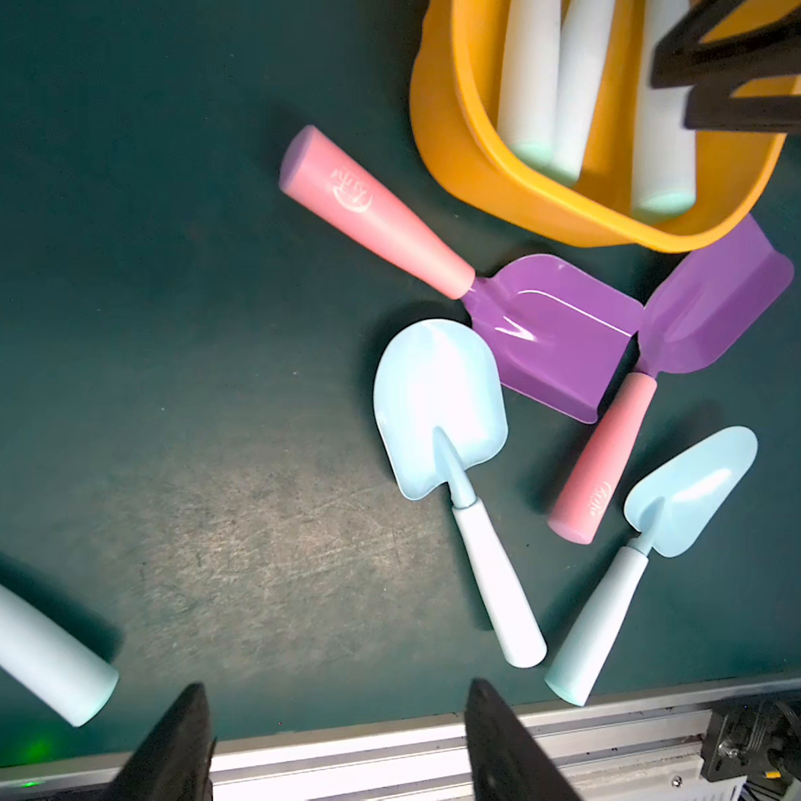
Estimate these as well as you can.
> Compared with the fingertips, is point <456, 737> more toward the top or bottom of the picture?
bottom
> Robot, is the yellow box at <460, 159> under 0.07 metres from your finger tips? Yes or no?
no
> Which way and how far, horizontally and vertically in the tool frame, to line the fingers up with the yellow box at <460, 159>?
0.049 metres to the right, 0.094 metres up
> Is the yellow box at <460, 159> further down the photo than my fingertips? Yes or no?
no
